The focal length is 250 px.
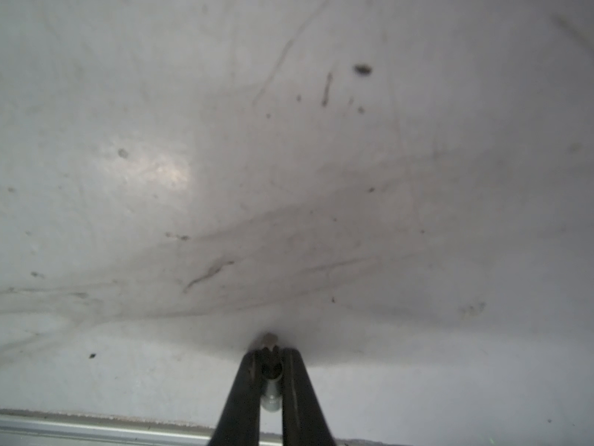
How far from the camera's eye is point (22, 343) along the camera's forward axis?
8.1cm

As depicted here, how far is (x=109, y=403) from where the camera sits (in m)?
0.103

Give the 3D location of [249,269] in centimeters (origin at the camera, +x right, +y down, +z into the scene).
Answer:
(-1.4, 1.2, 6.8)

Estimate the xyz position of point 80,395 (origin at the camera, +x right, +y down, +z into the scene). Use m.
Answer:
(-0.094, 0.069, 0.099)

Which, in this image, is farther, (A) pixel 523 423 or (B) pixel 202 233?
(A) pixel 523 423

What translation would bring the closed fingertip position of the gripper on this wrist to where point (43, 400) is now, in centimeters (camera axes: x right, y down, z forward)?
(-10.4, 2.3, 0.5)

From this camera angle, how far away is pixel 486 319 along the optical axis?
87 mm

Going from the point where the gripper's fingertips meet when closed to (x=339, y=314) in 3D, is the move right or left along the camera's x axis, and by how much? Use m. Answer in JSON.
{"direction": "right", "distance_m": 0.022}

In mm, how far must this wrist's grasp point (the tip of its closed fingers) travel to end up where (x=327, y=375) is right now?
21

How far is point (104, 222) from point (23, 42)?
0.116 feet

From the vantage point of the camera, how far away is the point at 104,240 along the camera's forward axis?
2.41 inches

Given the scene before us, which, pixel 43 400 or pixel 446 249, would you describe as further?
pixel 43 400

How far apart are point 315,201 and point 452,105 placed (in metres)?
0.032

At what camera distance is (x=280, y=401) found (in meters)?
0.093

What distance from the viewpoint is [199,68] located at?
4.5 cm

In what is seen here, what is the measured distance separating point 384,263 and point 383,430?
10.1 cm

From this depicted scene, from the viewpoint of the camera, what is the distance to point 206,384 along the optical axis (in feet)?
0.316

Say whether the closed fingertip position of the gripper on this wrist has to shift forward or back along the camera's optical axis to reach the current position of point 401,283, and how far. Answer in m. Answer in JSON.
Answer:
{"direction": "back", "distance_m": 0.019}

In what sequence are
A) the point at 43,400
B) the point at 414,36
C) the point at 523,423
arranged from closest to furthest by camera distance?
the point at 414,36
the point at 43,400
the point at 523,423

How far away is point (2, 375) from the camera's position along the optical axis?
0.089 m

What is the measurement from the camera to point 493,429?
12.9cm

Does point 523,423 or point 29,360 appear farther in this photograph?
point 523,423

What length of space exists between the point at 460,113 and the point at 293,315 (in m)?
0.063

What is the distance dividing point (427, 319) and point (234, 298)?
0.062m

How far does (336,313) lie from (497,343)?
6.0 centimetres

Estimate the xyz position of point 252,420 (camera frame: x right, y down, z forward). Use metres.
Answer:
(-0.012, 0.048, 0.064)

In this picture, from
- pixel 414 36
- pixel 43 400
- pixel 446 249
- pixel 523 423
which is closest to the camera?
pixel 414 36
